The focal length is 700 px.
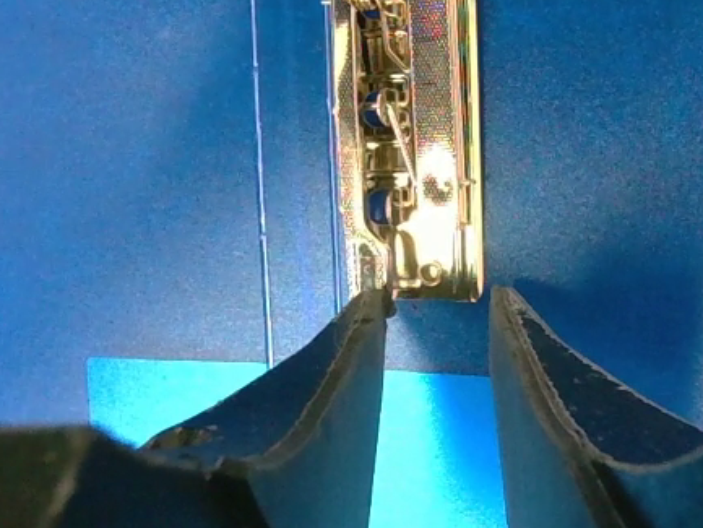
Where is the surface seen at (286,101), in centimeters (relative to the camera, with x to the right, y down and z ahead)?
(-1.5, -3.9, 16.7)

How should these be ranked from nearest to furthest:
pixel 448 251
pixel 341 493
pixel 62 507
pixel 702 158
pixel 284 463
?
pixel 62 507
pixel 284 463
pixel 341 493
pixel 702 158
pixel 448 251

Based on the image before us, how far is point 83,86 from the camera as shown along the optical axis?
0.623ft

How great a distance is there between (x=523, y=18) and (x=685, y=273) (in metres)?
0.063

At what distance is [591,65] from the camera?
138 mm

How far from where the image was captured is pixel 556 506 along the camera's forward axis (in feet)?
0.206

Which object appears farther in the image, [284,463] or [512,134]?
[512,134]

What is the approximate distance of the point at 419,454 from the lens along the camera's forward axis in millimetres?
166

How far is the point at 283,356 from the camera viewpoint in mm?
177

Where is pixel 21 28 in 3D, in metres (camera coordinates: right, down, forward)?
(-0.087, -0.063, 0.195)

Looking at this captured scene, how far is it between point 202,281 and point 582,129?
0.331 feet

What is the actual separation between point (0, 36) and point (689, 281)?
0.186m

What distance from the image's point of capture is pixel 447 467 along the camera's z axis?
0.538 feet

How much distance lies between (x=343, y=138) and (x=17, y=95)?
0.318 feet

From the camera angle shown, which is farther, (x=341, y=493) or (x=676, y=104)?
(x=676, y=104)

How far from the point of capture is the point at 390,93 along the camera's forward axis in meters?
0.155

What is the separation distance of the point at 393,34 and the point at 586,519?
12.5 cm

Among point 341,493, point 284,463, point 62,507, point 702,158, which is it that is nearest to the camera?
point 62,507

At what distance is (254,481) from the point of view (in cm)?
5.0

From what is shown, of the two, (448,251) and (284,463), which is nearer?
(284,463)

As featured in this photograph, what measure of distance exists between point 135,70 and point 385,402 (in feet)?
0.341

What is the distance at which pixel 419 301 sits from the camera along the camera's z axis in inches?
6.33

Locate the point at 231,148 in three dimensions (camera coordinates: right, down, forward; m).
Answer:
(-0.029, -0.028, 0.175)
